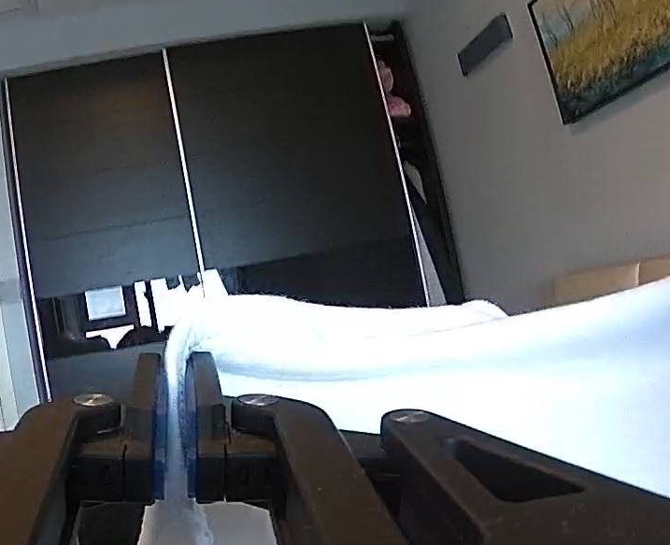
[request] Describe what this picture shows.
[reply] A black gripper pinches a piece of white fabric in a room with a large wardrobe behind it and a framed picture on the wall at the right.
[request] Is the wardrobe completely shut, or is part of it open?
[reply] Part of it is open, at its right-hand end.
[request] depth of the dark sliding wardrobe seen at (213,186)
In m, please. Format: JSON
[reply] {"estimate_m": 2.82}
[request] How far into the scene is the surface at (521,148), counting from the camera (m)? Format: JSON
[reply] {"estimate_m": 2.42}
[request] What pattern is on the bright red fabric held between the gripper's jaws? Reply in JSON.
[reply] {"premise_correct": false, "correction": "The fabric held between the jaws is white, not bright red, and it looks plain."}
[request] Tell me how far into the scene the surface at (109,267) sits, measured from the camera. In m, please. Format: JSON
[reply] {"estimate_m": 2.70}
[request] So is the surface at (508,71) further from the camera than 5.9 m, would you say? Format: JSON
[reply] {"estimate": false}
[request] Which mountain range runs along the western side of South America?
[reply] The Andes run along the western side of South America.
